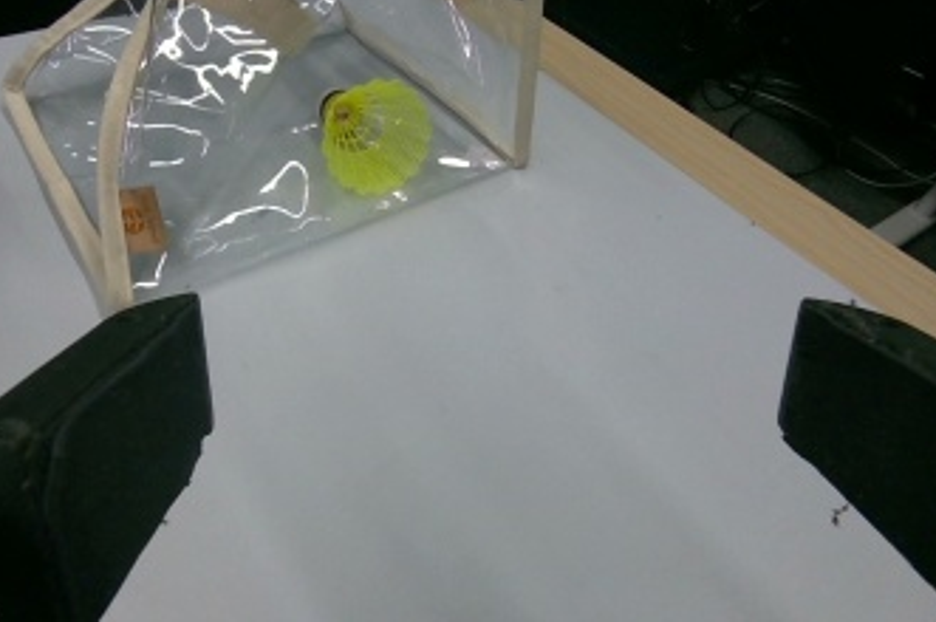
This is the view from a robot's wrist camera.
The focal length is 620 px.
> Give your best guess for how wide the yellow shuttlecock at 377,137 is.
(a) 6.5 centimeters
(b) 10.2 centimeters
(c) 15.9 centimeters
(d) 24.9 centimeters
(a)
> Estimate the distance between the camera and the yellow shuttlecock at 377,137.
(a) 35.7 centimeters
(b) 22.3 centimeters
(a)
